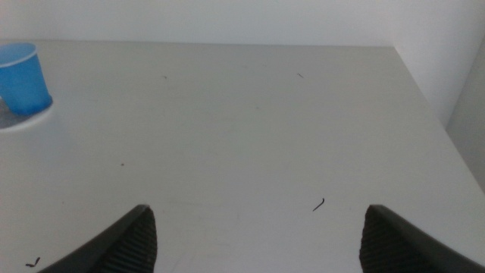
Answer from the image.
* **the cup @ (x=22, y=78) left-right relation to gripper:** left
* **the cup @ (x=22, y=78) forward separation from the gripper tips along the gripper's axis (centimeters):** 30.9
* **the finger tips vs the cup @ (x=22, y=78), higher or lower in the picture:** lower
